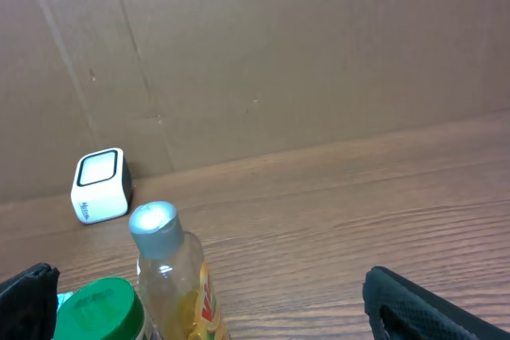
### Align with the yellow bottle: left or right?
A: right
B: left
B: left

### Relative to the gripper, how far over to the left or right is the silver cap?
A: 38 mm to the right
B: 38 mm to the left
B: 38 mm to the left

### Are my finger tips less than 450 mm off from the green-lidded jar?
A: No
B: Yes
B: Yes

### Compute the up-down displacement of the yellow bottle from the gripper's pointing axis in the end effector's frame.
A: 74 mm down
B: 74 mm up
A: 74 mm down

### How far ahead of the fingertips, along the approach axis, is the silver cap?
A: 149 mm
B: 80 mm
C: 43 mm
B: 80 mm

